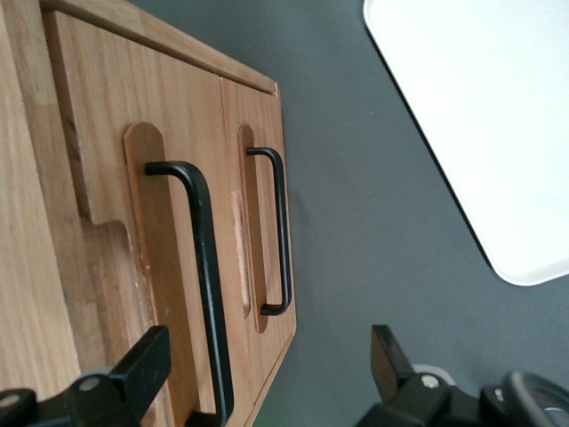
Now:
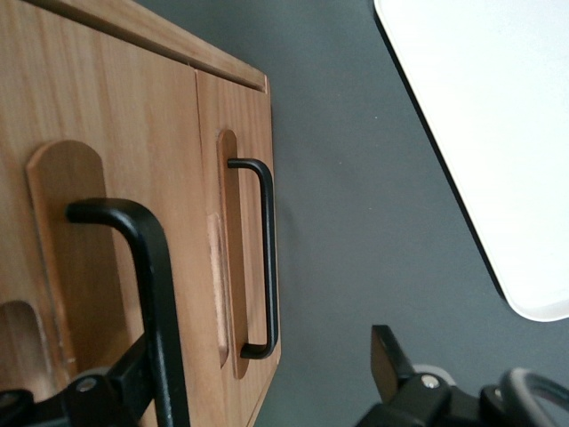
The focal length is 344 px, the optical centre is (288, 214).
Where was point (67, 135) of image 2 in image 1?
[142, 119]
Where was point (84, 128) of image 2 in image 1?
[152, 116]
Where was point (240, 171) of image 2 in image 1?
[256, 159]
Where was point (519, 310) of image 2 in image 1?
[505, 276]
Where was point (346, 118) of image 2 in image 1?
[345, 115]
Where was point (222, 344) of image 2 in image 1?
[245, 302]
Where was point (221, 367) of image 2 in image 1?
[245, 319]
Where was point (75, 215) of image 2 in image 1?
[150, 170]
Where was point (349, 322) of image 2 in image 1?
[356, 295]
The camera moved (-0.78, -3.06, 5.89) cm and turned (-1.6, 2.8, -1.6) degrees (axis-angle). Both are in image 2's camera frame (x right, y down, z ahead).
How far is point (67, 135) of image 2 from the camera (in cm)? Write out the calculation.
Match in image 1: (142, 119)
Lens distortion: small
Without the rotation = (142, 119) rotated by (1.6, -2.8, 1.6) degrees = (123, 102)
Disparity in x = 123 − 67 = 56 px
Pixels from centre = 123 − 288 = -165 px
Depth = (focal length × move right − pixels from centre × move ahead) ÷ disparity = (344 × (-0.78) − (-165) × 5.89) ÷ 56 = (-268.32 − (-971.85)) ÷ 56 = 703.53 ÷ 56 = 12.6 cm
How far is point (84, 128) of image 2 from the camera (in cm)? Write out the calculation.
Match in image 1: (152, 116)
Lens distortion: small
Without the rotation = (152, 116) rotated by (1.6, -2.8, 1.6) degrees = (134, 99)
Disparity in x = 134 − 84 = 50 px
Pixels from centre = 134 − 288 = -154 px
Depth = (focal length × move right − pixels from centre × move ahead) ÷ disparity = (344 × (-0.78) − (-154) × 5.89) ÷ 50 = (-268.32 − (-907.06)) ÷ 50 = 638.74 ÷ 50 = 12.8 cm
